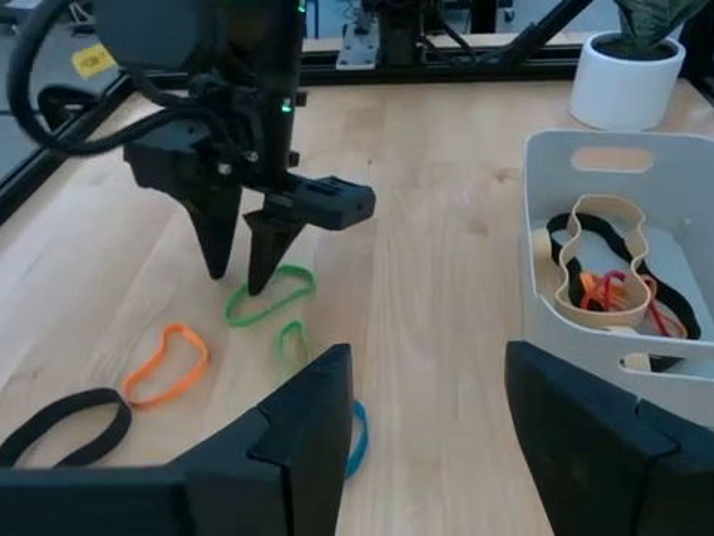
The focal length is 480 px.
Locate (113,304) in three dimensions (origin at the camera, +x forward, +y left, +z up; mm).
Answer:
(364, 179, -27)

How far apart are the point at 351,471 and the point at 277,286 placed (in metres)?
0.155

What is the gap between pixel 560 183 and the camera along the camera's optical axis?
14.61 inches

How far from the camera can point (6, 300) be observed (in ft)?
1.236

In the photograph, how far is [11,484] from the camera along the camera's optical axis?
3.6cm

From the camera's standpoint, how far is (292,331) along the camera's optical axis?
0.331 metres

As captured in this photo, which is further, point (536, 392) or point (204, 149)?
point (204, 149)

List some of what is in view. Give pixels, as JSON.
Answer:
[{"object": "blue band", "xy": [351, 434]}, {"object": "black band", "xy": [58, 429]}]

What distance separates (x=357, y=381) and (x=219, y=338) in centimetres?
10.3

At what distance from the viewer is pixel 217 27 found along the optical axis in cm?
23.0

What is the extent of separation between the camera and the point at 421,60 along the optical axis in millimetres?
616

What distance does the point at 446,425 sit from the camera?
0.888 feet

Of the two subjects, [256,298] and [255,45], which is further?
[256,298]

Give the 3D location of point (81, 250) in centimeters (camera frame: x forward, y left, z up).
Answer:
(41.5, 23.1, 1.4)

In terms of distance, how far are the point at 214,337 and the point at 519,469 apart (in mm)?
210

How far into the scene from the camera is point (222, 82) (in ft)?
0.938

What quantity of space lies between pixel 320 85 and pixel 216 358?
0.422 m

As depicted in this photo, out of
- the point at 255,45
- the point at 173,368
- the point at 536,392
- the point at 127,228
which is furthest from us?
the point at 127,228
